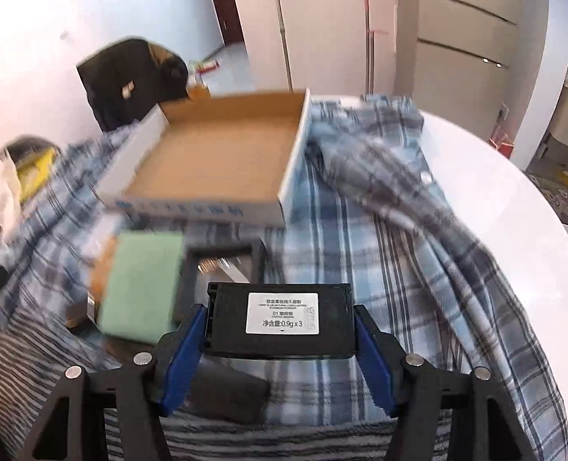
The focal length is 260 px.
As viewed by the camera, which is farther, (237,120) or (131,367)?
(237,120)

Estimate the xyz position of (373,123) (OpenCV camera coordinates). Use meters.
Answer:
(0.117, -0.140, 0.299)

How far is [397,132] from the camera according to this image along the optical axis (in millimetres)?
271

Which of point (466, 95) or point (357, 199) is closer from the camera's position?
point (357, 199)

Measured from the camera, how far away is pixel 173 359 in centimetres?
7.0

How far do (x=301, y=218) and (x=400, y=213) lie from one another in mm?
90

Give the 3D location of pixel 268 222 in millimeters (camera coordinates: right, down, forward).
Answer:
(-14, -7, 228)

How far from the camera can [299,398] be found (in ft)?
0.487

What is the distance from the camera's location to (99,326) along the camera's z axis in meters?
0.162

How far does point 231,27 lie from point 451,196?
4.526 meters

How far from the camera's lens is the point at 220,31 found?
10.523 feet

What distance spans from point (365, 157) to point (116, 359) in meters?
0.311

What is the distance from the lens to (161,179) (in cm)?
29.8

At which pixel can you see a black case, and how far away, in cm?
(281,339), 9.9 cm

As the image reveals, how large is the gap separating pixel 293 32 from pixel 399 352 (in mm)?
1675

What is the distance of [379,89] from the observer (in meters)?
1.398

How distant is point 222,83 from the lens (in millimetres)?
2318

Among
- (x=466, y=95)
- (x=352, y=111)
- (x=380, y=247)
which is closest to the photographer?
(x=380, y=247)
